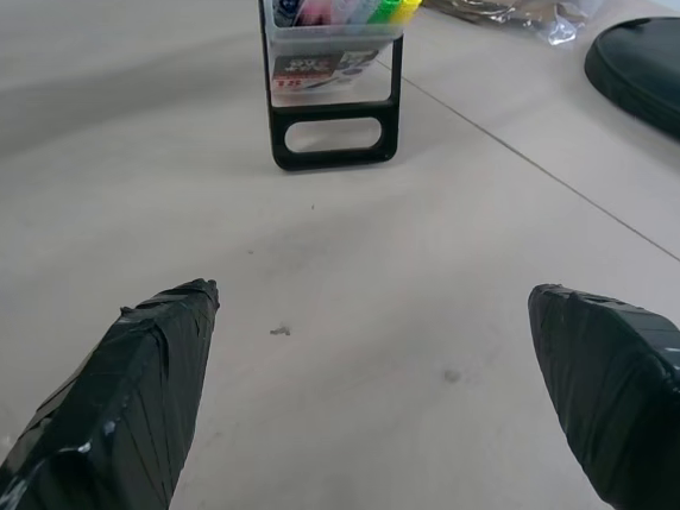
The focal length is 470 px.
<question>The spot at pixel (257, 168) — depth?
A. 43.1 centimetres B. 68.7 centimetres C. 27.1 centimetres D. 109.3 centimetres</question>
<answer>C</answer>
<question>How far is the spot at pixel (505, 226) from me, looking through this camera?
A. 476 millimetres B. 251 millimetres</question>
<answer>B</answer>
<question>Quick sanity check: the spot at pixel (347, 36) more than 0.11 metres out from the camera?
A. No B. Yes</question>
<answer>B</answer>
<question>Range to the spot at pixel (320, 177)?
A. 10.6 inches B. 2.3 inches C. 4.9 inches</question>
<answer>A</answer>
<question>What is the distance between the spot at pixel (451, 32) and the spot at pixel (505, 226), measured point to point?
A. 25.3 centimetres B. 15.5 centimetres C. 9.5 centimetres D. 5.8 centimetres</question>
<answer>A</answer>
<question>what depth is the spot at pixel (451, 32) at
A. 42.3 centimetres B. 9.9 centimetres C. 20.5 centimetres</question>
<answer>A</answer>
